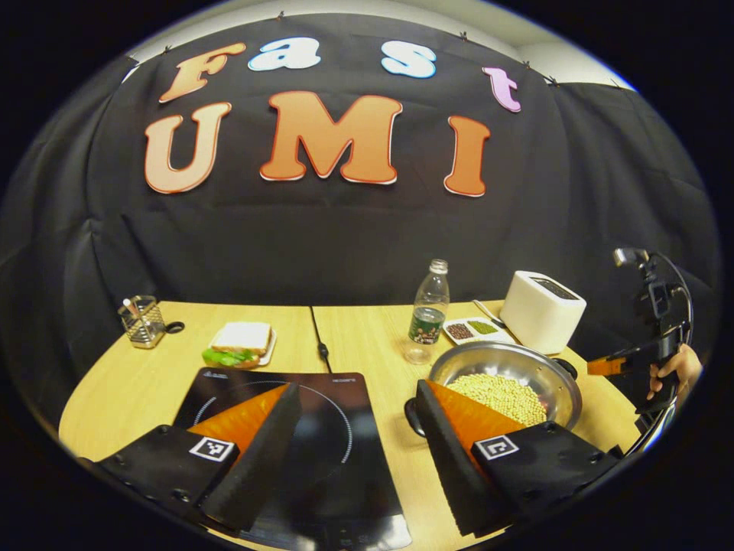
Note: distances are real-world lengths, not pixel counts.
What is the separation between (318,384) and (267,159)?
1.912ft

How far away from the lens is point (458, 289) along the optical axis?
791 mm

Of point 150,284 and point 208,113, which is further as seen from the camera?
point 150,284

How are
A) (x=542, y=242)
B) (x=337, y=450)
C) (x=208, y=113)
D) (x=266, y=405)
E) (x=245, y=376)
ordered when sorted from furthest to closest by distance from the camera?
1. (x=542, y=242)
2. (x=208, y=113)
3. (x=245, y=376)
4. (x=337, y=450)
5. (x=266, y=405)

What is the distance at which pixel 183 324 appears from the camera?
48.7 cm

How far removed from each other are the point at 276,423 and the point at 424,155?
687mm

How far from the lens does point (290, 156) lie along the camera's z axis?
20.63 inches

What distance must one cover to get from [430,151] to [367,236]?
1.075 feet

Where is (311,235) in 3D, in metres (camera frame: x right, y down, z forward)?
(-0.147, -0.122, 0.632)

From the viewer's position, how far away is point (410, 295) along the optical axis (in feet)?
2.526

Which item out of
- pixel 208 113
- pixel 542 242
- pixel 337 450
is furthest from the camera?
pixel 542 242

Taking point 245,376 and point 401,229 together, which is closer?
point 245,376

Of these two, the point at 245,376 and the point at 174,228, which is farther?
the point at 174,228

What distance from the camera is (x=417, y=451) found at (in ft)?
0.843

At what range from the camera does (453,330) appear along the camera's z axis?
0.567m

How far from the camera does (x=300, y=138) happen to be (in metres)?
0.510

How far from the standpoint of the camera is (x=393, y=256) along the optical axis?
2.292 ft

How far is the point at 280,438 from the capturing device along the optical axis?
0.304 ft

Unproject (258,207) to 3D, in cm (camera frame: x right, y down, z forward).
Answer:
(-28.0, -20.4, 57.0)

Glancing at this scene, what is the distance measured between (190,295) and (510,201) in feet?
3.637

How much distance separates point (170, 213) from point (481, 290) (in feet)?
3.479

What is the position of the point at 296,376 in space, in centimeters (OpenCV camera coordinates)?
(-10.9, 18.2, 34.3)

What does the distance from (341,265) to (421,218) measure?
0.898 feet
